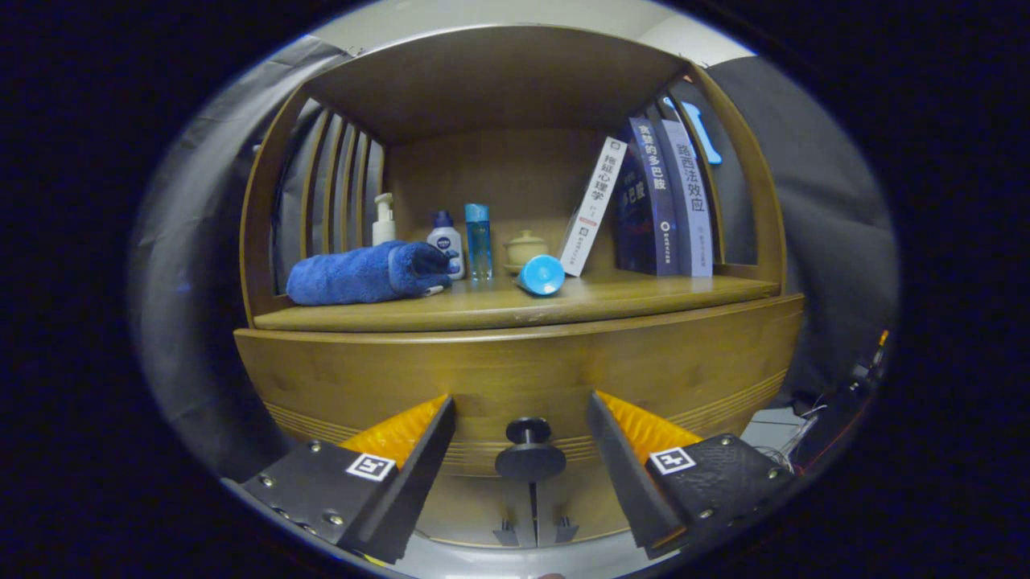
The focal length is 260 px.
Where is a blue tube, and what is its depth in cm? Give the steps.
Pixel: (541, 275)
Edge pixels: (523, 266), (562, 285)
Span in pixels = √((562 − 523)² + (285 − 266)²) = 43 px
Actual span ≈ 3.3 cm
Distance = focal length × actual span ÷ span in pixels = 260 × 3.3 ÷ 43 = 20.0 cm
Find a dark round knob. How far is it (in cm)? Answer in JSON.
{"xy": [529, 458], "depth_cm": 11.3}
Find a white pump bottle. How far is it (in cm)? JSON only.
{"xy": [384, 221], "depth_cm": 38.6}
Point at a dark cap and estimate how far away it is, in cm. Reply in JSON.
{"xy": [442, 219], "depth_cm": 42.6}
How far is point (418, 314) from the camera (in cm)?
16.4
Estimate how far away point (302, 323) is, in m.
0.16
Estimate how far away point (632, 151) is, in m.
0.30
